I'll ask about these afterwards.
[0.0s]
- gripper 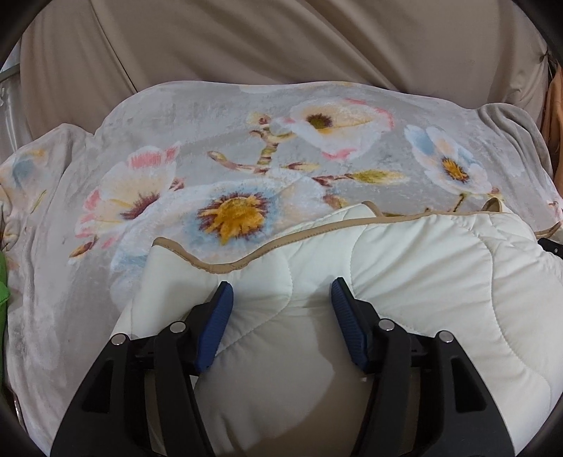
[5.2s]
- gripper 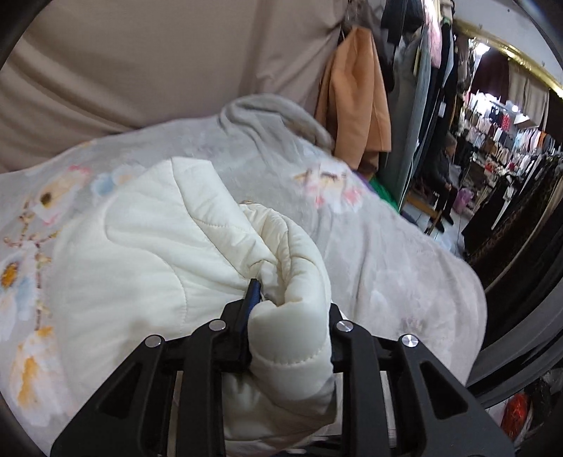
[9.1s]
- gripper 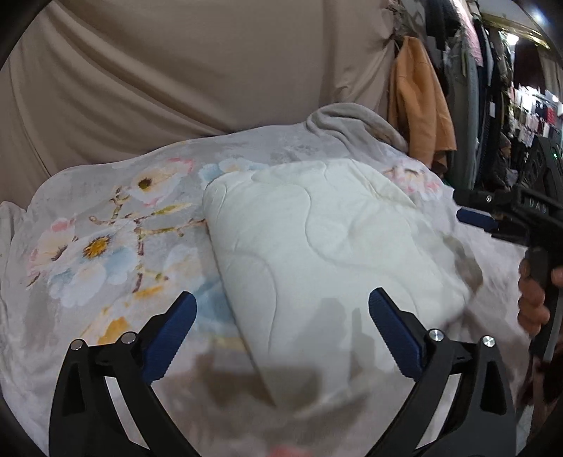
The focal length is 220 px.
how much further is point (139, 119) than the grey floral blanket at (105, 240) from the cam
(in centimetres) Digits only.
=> 14.0
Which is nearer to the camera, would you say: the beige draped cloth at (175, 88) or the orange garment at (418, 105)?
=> beige draped cloth
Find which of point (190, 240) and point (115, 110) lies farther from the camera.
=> point (115, 110)
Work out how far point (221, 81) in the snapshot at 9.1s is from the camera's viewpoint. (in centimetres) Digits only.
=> 48.0
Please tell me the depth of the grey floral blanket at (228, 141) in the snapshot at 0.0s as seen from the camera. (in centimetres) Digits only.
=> 27.7
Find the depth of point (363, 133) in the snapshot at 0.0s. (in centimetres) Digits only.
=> 26.4
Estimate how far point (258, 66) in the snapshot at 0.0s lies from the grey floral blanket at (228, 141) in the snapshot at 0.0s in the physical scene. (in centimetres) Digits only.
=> 22.5
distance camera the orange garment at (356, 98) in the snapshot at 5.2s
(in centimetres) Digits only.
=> 54.4
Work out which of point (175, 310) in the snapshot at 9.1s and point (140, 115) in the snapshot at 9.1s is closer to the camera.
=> point (175, 310) in the snapshot at 9.1s
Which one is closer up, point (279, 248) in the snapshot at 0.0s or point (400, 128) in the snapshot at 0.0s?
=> point (279, 248) in the snapshot at 0.0s
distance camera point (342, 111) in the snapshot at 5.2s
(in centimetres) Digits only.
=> 56.9
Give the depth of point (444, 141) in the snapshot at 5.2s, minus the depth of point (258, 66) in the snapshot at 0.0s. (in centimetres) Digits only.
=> 141.2
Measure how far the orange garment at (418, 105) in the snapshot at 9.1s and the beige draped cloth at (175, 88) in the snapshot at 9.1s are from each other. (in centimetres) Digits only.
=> 75.2
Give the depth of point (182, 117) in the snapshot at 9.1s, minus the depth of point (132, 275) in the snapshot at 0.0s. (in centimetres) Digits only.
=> 36.0
